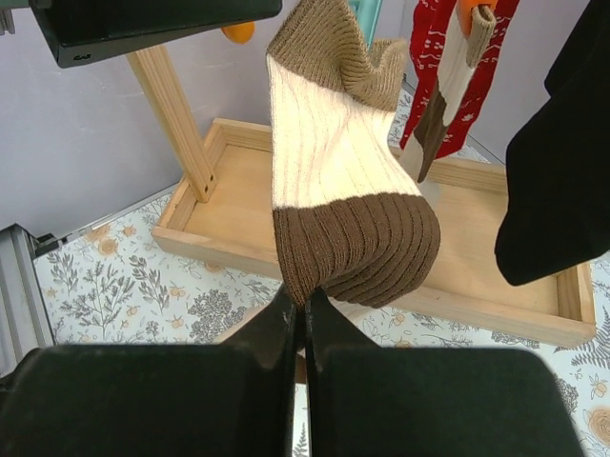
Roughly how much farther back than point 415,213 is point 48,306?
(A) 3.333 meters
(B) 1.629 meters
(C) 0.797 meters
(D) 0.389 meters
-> D
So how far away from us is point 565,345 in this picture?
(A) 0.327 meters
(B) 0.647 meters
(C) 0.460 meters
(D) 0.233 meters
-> C
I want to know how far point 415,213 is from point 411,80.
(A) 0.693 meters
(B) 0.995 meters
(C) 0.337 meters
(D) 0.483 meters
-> A
